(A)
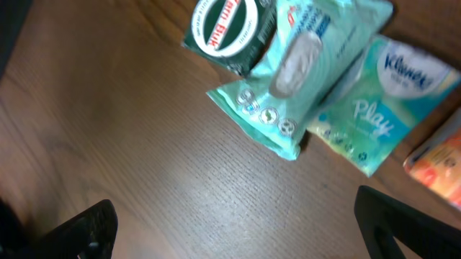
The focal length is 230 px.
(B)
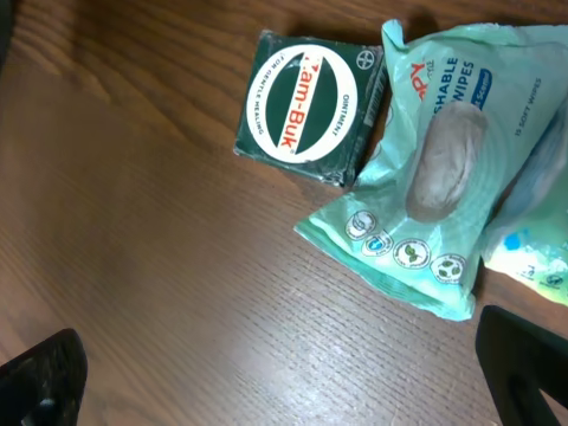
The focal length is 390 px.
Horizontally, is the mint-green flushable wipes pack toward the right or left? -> right
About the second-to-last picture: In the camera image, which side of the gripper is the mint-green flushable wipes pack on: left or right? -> right
